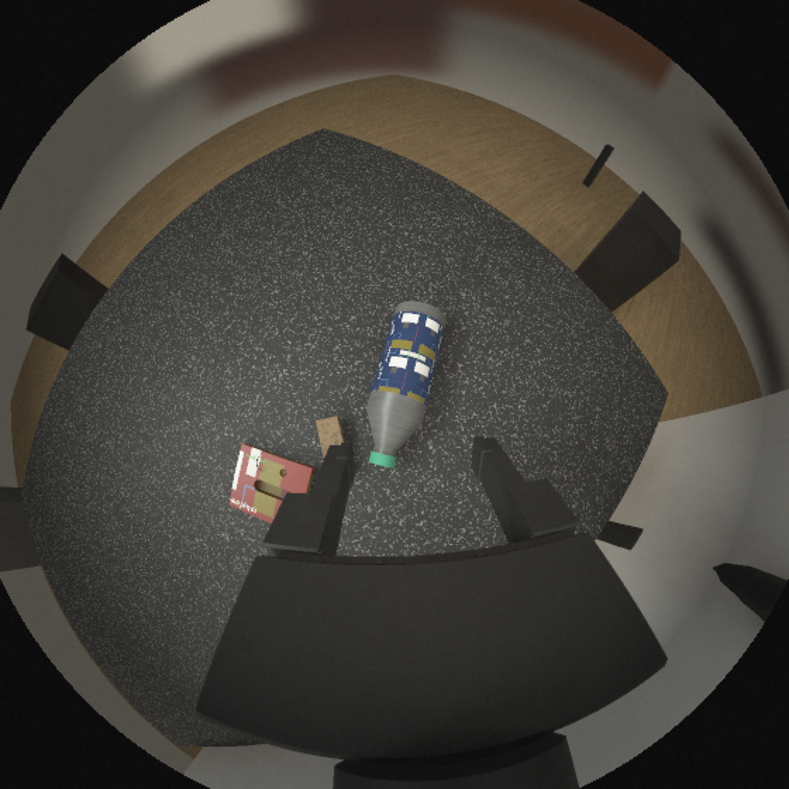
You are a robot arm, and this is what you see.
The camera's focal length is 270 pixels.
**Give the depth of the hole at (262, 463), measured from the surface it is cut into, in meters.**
0.003 meters

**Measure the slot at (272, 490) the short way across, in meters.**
0.016 meters

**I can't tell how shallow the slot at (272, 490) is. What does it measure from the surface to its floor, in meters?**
0.013 meters

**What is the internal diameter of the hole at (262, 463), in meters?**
0.021 meters

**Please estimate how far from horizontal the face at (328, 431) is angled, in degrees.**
0°

